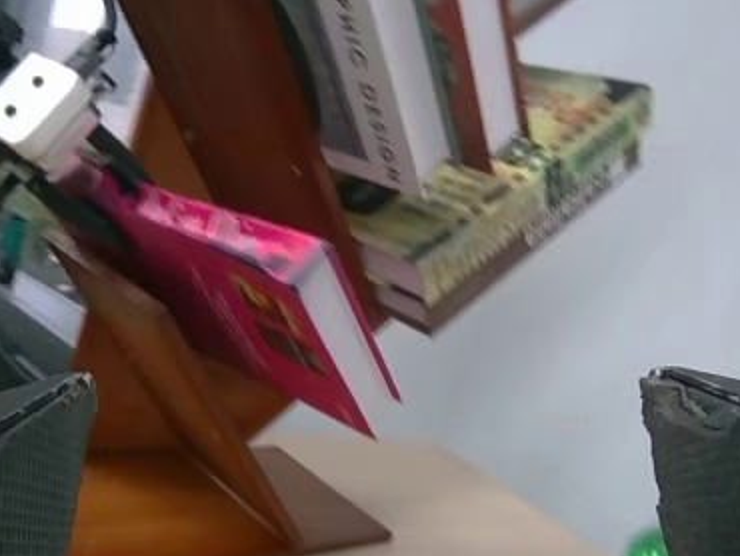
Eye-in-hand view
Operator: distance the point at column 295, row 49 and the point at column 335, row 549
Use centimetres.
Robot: ~36.9 centimetres
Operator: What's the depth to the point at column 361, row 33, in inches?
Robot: ~15.7 inches
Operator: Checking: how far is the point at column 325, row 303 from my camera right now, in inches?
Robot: ~17.1 inches
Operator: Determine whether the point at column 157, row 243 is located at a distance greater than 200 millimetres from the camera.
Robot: Yes
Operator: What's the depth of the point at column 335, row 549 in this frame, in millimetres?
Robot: ~597 millimetres
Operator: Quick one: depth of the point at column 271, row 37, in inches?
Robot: ~17.8 inches
